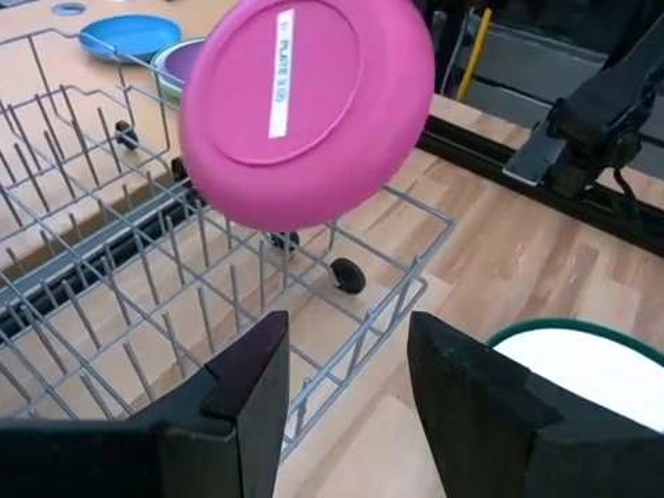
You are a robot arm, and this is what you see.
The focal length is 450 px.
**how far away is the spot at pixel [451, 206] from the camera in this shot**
About 62.6 cm from the camera.

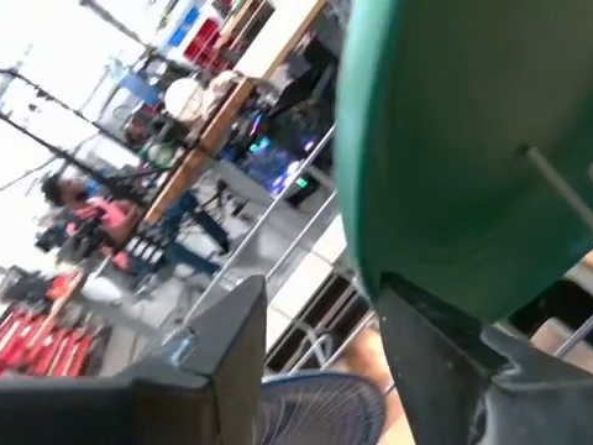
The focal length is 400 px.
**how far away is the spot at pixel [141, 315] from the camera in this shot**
About 357.3 cm from the camera.

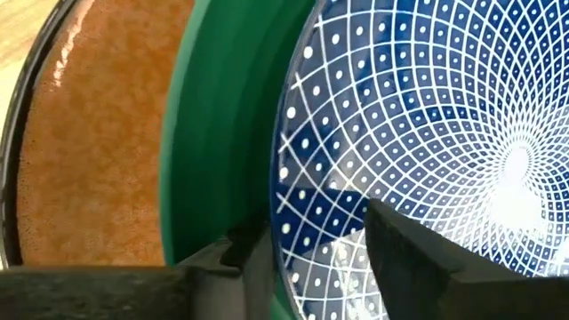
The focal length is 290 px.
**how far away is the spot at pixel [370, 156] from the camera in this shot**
About 10.9 cm from the camera.

